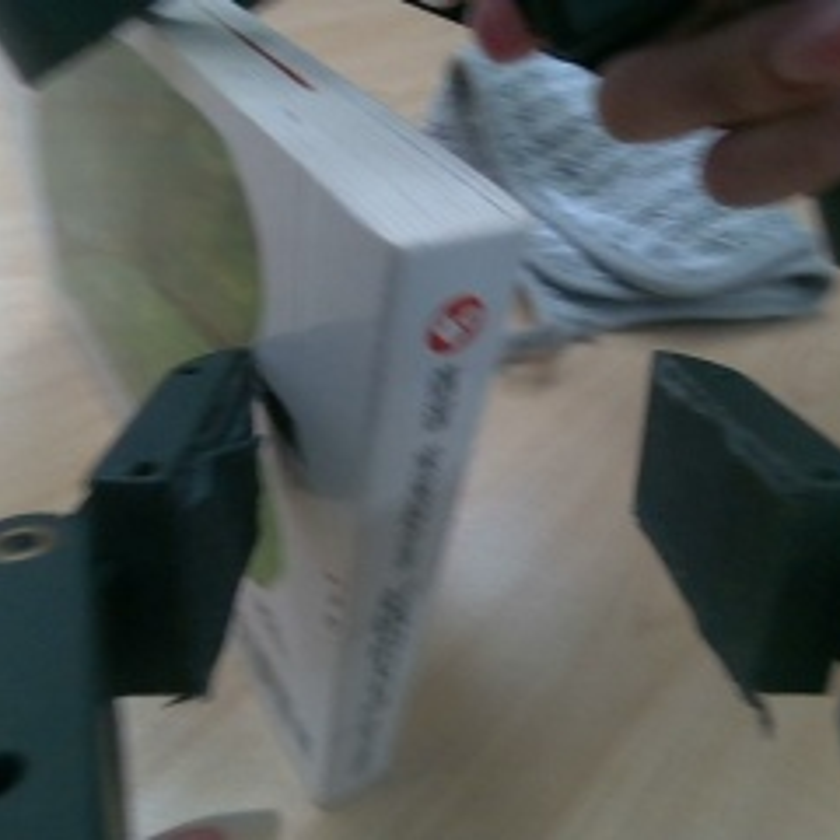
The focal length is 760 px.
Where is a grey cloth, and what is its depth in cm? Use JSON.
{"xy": [642, 253], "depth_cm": 28.3}
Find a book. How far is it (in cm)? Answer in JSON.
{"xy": [271, 222], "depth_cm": 9.1}
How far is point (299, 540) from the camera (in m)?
0.12
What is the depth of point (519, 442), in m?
0.23
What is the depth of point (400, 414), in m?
0.08
